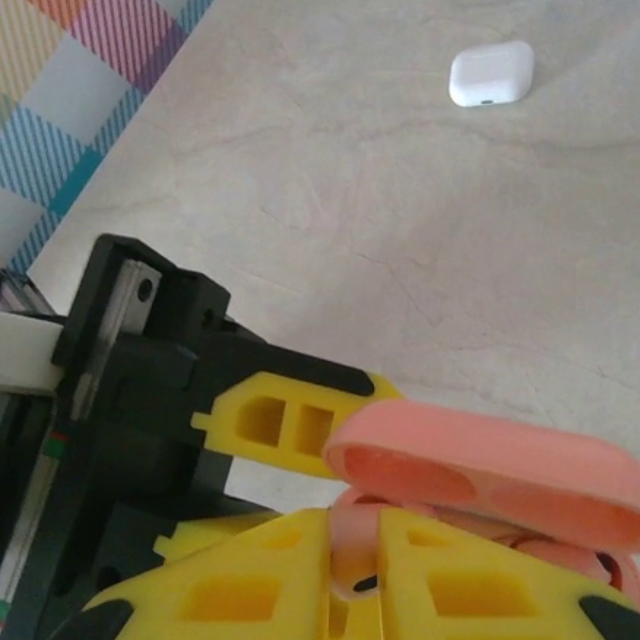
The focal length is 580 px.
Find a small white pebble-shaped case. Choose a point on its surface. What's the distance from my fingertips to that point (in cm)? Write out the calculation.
Where the fingertips would meet: at (353, 538), depth ≈ 9.3 cm
Small white pebble-shaped case: at (491, 75), depth ≈ 40.8 cm
Forward = object depth − fingertip depth = 40.8 − 9.3 = 31.5 cm
Right of the fingertips ≈ 10.4 cm
Down from the fingertips ≈ -21.1 cm
Distance = √(forward² + right² + down²) = √(31.5² + 10.4² + (-21.1)²) = 39.3 cm
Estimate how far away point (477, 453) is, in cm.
9.6
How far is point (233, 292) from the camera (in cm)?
48.8
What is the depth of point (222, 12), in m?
0.591
